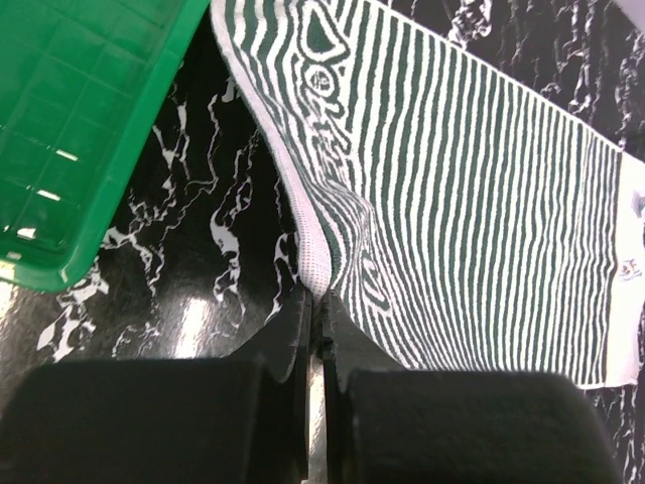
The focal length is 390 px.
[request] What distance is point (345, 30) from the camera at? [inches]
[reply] Approx. 13.6in.
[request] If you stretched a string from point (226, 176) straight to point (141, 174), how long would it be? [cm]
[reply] Approx. 5.9cm.
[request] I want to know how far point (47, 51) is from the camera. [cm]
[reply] Approx. 24.1cm.
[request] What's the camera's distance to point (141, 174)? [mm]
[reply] Approx. 268mm.
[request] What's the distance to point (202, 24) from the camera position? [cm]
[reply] Approx. 28.9cm.
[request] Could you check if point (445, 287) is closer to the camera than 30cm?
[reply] No.
